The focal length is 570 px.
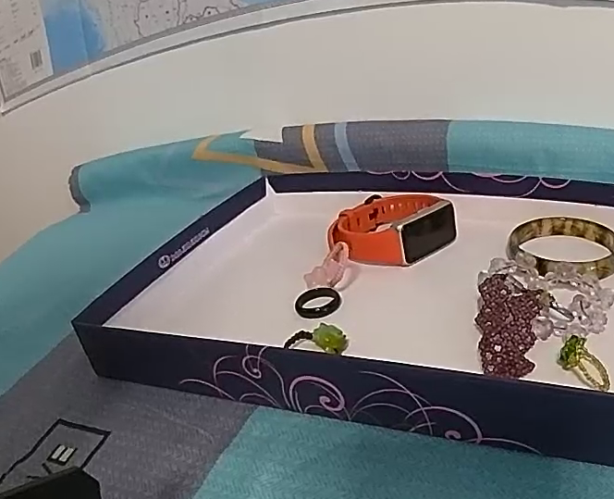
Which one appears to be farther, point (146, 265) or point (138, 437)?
point (146, 265)

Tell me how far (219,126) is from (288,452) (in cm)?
39.2

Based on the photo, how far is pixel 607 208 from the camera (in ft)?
0.944

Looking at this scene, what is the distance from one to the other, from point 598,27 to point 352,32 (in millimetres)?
181

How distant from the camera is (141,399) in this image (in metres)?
0.248

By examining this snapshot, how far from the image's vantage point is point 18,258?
513 mm

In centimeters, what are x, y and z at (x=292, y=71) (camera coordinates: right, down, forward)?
(-1.8, -15.2, 46.9)

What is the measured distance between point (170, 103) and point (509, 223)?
37.0cm

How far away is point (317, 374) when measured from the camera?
19.4cm

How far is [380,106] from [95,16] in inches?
13.50

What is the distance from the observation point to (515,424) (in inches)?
6.39

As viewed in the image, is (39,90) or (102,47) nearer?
(102,47)

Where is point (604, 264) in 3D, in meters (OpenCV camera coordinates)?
(0.141, 0.001, 0.248)

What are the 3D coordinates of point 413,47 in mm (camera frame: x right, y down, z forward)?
(70, -156, 408)

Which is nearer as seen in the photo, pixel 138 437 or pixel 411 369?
pixel 411 369

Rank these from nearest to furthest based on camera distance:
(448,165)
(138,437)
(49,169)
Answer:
(138,437), (448,165), (49,169)

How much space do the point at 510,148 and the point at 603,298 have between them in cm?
17.7

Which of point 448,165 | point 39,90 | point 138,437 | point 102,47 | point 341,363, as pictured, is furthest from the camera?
point 39,90

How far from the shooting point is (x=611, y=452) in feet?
0.483

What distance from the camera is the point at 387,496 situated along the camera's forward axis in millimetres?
164

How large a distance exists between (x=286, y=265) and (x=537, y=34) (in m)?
0.232

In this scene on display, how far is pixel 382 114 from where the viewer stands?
443 mm

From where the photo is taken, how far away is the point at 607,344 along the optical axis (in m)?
0.205
